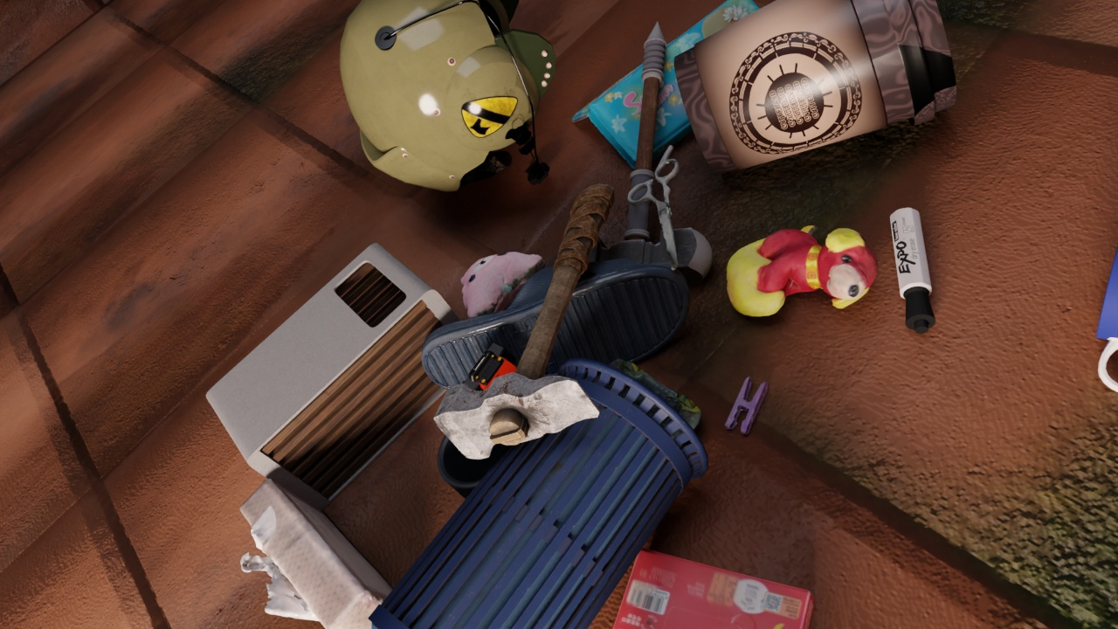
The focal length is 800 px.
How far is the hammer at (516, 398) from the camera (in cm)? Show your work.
Edge pixels: (613, 191), (447, 437)
Actual size parallel to the image plane ~ 24.2 cm
Apparent size = sqrt((613 - 447)**2 + (437 - 191)**2) = 297 px
Depth = focal length * actual size / apparent size = 800 * 24.2 / 297 = 65.2 cm
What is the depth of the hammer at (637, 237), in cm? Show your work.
Edge pixels: (657, 23), (615, 259)
Actual size parallel to the image plane ~ 25.2 cm
Apparent size = sqrt((657 - 615)**2 + (259 - 23)**2) = 240 px
Depth = focal length * actual size / apparent size = 800 * 25.2 / 240 = 84.0 cm
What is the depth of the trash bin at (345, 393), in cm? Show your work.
Edge pixels: (250, 467), (434, 289)
Actual size parallel to the image plane ~ 25.7 cm
Apparent size = sqrt((434 - 250)**2 + (467 - 289)**2) = 256 px
Depth = focal length * actual size / apparent size = 800 * 25.7 / 256 = 80.3 cm
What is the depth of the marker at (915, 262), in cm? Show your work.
Edge pixels: (902, 207), (924, 333)
Actual size parallel to the image plane ~ 10.9 cm
Apparent size = sqrt((924 - 902)**2 + (333 - 207)**2) = 128 px
Depth = focal length * actual size / apparent size = 800 * 10.9 / 128 = 68.1 cm
